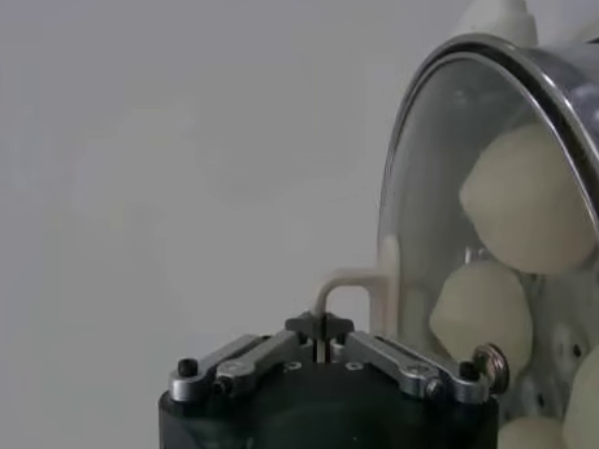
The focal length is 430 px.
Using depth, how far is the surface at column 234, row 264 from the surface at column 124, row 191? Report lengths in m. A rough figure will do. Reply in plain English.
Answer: The segment joining the surface at column 234, row 264 and the surface at column 124, row 191 has a length of 0.18 m.
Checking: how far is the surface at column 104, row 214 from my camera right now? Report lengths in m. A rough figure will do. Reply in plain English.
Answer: In this image, the depth of the surface at column 104, row 214 is roughly 0.57 m.
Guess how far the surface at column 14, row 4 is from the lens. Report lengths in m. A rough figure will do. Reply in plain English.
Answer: The camera depth at the surface at column 14, row 4 is 0.59 m.
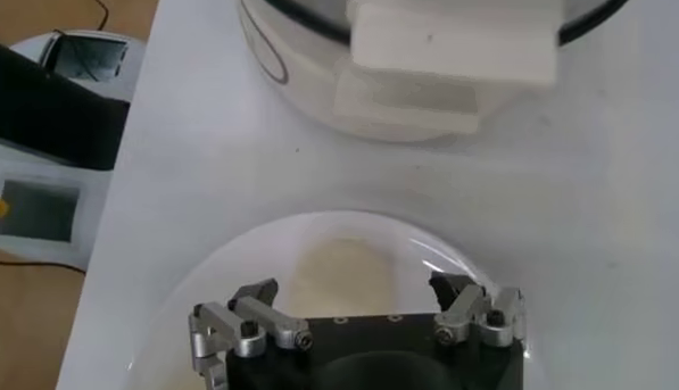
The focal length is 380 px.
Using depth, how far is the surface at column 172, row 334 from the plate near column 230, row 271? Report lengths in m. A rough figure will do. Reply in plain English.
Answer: The segment joining the surface at column 172, row 334 and the plate near column 230, row 271 has a length of 0.06 m.
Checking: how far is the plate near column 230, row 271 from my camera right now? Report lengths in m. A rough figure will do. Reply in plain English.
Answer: In this image, the depth of the plate near column 230, row 271 is roughly 0.29 m.
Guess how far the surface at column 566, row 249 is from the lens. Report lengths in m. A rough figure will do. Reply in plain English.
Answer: The camera depth at the surface at column 566, row 249 is 0.33 m.
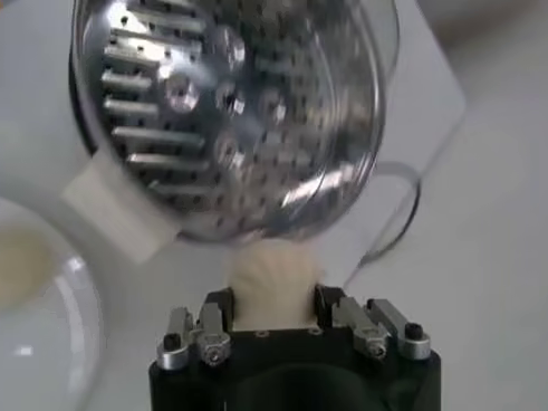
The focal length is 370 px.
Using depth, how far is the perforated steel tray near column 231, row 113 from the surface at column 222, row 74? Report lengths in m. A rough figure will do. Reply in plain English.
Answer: The segment joining the perforated steel tray near column 231, row 113 and the surface at column 222, row 74 has a length of 0.04 m.
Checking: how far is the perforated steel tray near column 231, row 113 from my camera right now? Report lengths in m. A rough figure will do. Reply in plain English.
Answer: In this image, the depth of the perforated steel tray near column 231, row 113 is roughly 0.38 m.
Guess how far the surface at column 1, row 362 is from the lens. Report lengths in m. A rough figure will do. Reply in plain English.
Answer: The camera depth at the surface at column 1, row 362 is 0.38 m.
